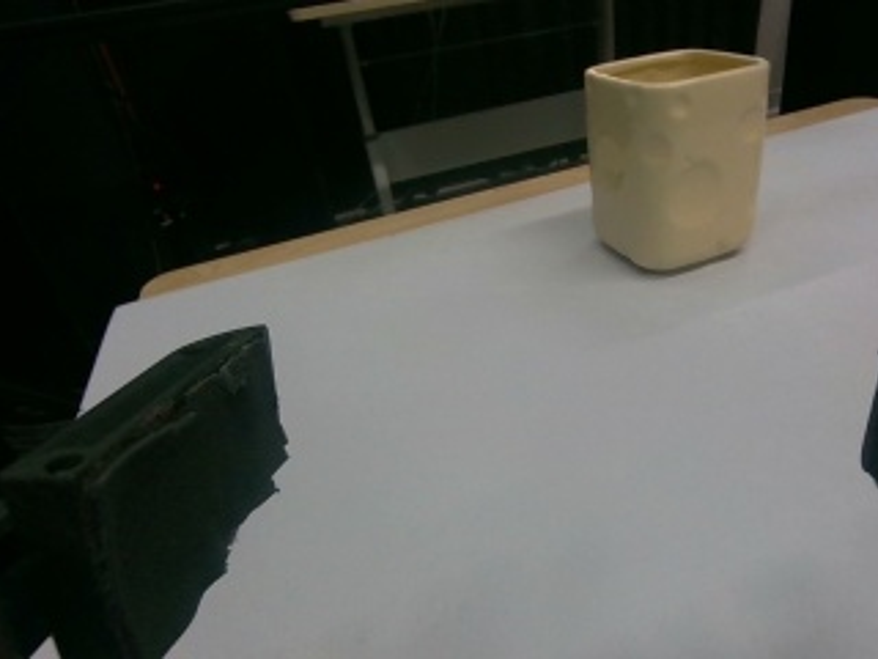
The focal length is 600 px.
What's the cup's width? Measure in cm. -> Roughly 9.5cm
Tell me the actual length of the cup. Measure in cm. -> Roughly 13.8cm
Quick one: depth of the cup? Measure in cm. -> Roughly 30.2cm
